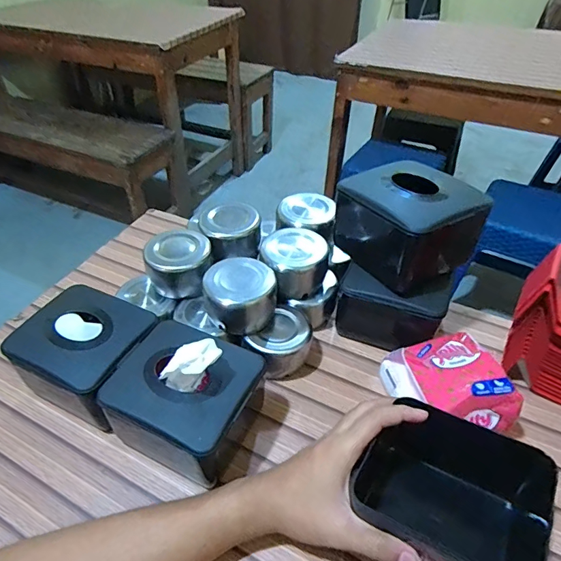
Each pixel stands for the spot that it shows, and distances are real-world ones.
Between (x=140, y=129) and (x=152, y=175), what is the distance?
0.181 meters

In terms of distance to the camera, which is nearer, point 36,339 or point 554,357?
point 36,339

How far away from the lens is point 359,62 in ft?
4.420

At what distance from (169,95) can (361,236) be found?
51.65 inches

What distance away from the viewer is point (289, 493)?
13.14 inches

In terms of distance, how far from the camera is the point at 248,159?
233.2 cm

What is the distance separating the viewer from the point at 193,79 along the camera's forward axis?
2.371m

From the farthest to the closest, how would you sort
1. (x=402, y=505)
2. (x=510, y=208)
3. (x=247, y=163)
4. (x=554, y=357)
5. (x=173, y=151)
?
(x=247, y=163)
(x=173, y=151)
(x=510, y=208)
(x=554, y=357)
(x=402, y=505)

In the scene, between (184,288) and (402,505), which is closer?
(402,505)

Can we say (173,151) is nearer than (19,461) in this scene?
No

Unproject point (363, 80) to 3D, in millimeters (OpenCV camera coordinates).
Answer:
(248, -612, 1375)

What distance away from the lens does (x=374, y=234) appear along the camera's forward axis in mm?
556

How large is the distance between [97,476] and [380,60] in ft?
4.477

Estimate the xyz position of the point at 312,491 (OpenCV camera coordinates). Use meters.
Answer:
(0.025, 0.171, 0.332)

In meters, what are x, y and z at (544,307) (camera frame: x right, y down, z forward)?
(0.248, 0.027, 0.419)

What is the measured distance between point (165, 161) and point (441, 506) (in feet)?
5.195

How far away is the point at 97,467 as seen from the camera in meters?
0.399

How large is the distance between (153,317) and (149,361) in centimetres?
6.8

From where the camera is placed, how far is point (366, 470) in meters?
0.400

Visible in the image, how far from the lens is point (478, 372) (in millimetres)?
417

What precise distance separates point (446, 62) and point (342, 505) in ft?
4.675

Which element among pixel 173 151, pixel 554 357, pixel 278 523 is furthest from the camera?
pixel 173 151

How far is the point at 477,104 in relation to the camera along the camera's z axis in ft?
4.233
